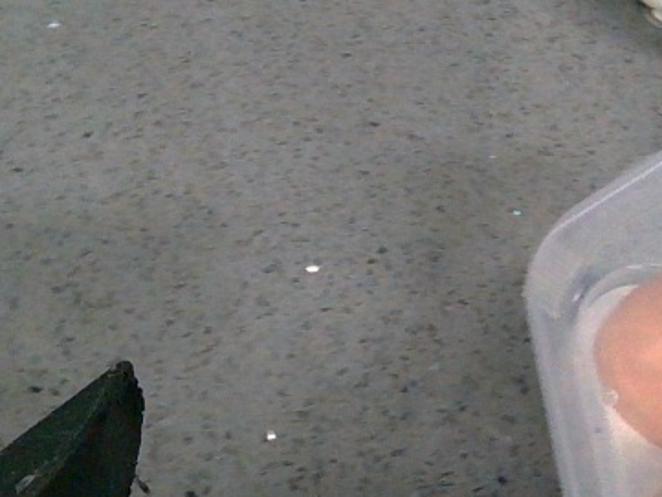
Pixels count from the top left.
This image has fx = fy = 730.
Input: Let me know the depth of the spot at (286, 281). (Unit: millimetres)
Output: 231 millimetres.
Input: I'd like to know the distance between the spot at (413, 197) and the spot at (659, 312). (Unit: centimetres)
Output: 10.7 centimetres.
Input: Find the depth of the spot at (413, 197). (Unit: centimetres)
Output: 25.1 centimetres.
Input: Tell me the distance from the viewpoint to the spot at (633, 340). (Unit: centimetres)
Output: 16.3 centimetres.
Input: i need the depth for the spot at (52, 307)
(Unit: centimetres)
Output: 22.5 centimetres.
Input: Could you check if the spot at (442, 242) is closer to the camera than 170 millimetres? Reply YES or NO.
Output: NO.
